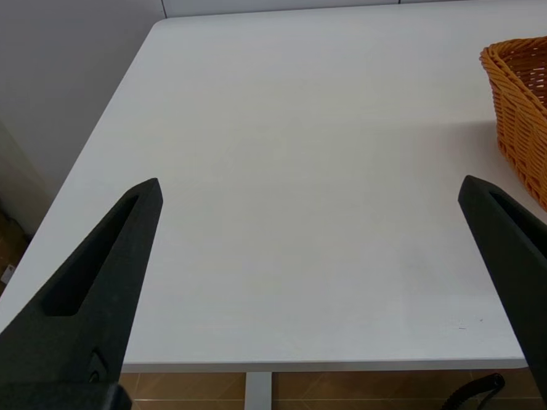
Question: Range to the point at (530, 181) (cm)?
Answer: 35.1 centimetres from the camera.

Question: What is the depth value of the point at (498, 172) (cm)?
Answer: Approximately 37.9 centimetres.

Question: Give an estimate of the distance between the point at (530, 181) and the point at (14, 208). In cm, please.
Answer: That's roughly 112.1 centimetres.

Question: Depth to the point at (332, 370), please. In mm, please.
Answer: Estimated at 270 millimetres.

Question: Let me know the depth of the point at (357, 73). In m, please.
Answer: Approximately 0.517 metres.

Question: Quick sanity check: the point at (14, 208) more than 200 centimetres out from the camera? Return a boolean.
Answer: False

